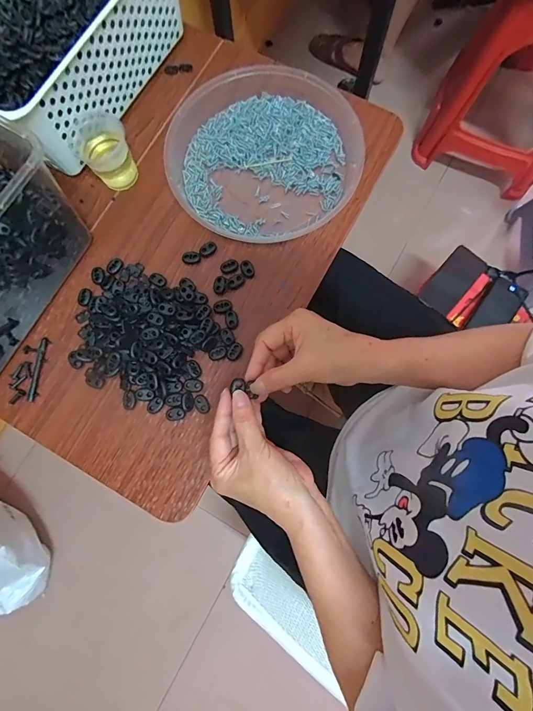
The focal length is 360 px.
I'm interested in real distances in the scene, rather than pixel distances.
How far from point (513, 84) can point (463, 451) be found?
1.365 m

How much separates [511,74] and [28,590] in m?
1.919

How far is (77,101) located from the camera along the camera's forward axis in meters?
0.407

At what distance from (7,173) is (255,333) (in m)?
0.327

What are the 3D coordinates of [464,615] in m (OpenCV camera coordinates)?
(0.113, 0.149, 0.204)

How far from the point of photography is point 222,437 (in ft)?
1.079

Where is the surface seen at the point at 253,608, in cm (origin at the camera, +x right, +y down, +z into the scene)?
(-2.0, 39.9, 56.3)

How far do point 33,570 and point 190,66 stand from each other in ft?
3.297

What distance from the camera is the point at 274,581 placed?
0.587m

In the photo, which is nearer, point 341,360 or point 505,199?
point 341,360

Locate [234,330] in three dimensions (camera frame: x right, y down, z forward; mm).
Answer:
(-38, -29, 419)

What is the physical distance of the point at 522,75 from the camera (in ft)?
3.604

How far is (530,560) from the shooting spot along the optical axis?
0.188m

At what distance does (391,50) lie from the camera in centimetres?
100.5

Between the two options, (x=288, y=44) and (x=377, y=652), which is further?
(x=288, y=44)

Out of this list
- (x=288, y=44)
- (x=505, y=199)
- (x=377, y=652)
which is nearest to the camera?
(x=377, y=652)

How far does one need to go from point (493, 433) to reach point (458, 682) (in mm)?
148

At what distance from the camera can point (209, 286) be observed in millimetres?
428

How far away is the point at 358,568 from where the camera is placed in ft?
1.045

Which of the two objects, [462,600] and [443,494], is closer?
[462,600]

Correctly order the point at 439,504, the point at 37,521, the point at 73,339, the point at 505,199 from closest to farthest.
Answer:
the point at 439,504 < the point at 73,339 < the point at 37,521 < the point at 505,199

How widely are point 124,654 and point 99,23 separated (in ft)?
4.834

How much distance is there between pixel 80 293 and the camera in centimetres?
43.2
